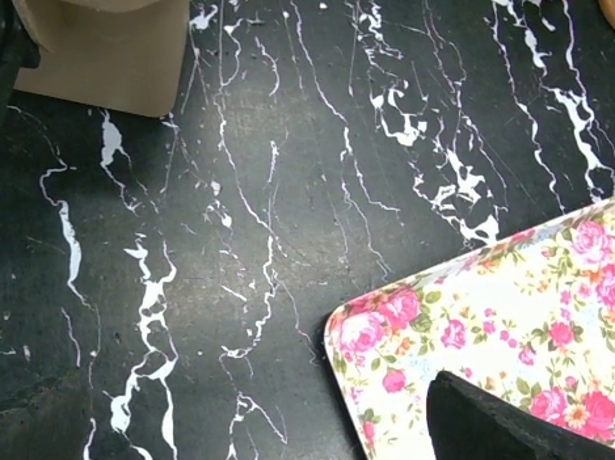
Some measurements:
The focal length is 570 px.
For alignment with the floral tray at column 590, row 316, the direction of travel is right.
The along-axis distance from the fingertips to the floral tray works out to 159 millimetres.
